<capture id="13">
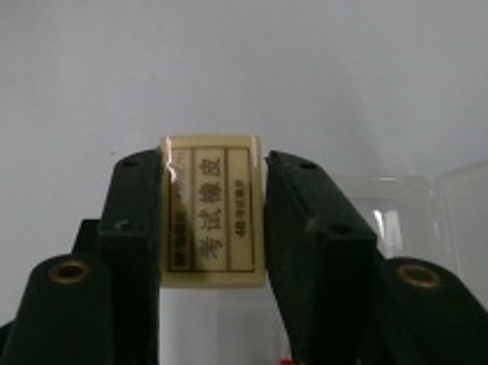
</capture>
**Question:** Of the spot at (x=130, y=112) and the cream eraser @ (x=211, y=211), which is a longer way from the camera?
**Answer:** The spot at (x=130, y=112)

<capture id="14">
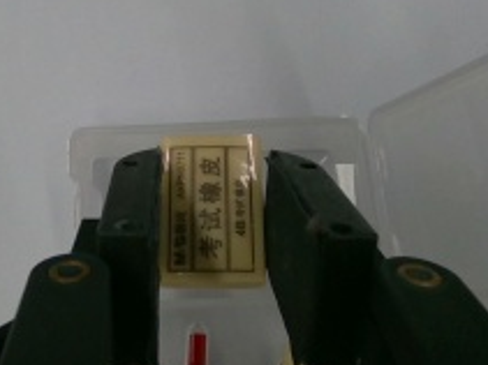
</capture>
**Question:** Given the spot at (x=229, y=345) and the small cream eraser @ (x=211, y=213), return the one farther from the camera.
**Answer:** The spot at (x=229, y=345)

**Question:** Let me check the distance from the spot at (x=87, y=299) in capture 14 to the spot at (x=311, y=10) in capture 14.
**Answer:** 5.0 in

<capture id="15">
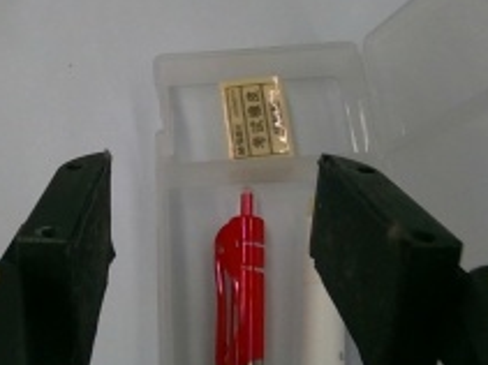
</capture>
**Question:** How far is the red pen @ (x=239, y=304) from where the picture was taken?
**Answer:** 6.1 in

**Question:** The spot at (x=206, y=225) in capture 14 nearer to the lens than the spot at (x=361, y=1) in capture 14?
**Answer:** Yes

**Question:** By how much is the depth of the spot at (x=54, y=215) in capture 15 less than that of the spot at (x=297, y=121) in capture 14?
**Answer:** 3.0 in

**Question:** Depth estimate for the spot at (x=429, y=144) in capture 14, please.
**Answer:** 6.0 in

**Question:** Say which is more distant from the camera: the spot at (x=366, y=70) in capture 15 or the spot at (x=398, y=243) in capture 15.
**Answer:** The spot at (x=366, y=70) in capture 15

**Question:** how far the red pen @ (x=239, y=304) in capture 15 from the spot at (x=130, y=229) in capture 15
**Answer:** 1.8 in

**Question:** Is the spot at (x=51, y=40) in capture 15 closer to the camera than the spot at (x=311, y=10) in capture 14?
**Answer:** No

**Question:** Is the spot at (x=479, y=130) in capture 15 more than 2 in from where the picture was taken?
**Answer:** Yes

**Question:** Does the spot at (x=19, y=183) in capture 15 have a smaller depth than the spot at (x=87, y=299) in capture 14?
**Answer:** No

